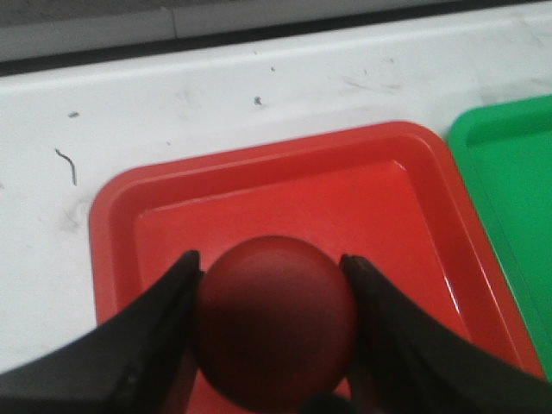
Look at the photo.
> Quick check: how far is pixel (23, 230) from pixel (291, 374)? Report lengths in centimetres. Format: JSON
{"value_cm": 27.5}
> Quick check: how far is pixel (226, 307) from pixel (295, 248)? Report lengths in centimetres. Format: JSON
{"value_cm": 2.1}
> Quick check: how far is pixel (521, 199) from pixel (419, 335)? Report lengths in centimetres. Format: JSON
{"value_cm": 31.2}
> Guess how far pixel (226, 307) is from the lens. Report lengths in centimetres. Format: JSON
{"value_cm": 9.8}
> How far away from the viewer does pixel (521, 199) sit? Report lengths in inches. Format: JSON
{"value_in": 13.4}
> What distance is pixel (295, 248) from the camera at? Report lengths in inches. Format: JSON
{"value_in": 4.1}
